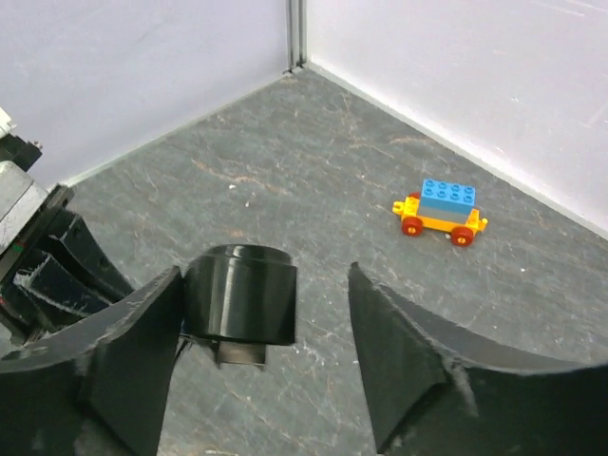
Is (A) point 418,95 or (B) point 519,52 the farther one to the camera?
(A) point 418,95

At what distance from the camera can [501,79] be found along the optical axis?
601mm

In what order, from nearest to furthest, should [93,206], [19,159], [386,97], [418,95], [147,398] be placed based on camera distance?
[147,398]
[19,159]
[93,206]
[418,95]
[386,97]

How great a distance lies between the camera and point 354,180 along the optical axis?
25.42 inches

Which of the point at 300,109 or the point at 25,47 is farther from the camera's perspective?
the point at 300,109

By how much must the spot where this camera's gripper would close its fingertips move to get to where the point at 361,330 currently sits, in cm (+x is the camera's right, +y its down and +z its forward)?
(3.2, 1.5, -1.7)

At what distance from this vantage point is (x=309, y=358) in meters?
0.47

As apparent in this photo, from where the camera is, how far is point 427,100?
2.346ft

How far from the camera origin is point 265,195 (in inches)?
24.73

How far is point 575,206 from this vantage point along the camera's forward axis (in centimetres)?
60.5

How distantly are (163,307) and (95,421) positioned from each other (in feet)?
0.15

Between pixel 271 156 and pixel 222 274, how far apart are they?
57.6 cm

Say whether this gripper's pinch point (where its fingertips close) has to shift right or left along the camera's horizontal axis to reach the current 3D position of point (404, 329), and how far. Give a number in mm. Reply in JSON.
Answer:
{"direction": "right", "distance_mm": 36}

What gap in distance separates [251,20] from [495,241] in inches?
23.45

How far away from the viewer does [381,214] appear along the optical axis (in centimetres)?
60.2

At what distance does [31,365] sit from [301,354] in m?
0.43

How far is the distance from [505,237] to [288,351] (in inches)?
13.11

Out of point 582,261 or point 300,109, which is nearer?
point 582,261

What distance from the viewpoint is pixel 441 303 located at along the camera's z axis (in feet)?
1.67

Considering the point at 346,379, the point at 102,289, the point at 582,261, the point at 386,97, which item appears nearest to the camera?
the point at 102,289

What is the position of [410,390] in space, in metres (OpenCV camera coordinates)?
(0.022, 0.034, 0.088)

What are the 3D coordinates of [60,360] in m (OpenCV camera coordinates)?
(-0.040, 0.022, 0.064)

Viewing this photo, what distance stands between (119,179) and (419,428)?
66.9cm

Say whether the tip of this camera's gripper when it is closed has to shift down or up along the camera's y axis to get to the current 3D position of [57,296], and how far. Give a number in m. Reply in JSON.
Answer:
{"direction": "down", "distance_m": 0.023}

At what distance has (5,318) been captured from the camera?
233 mm

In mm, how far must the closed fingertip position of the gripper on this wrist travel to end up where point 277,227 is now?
440

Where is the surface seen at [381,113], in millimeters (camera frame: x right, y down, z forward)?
(137, -206, 752)
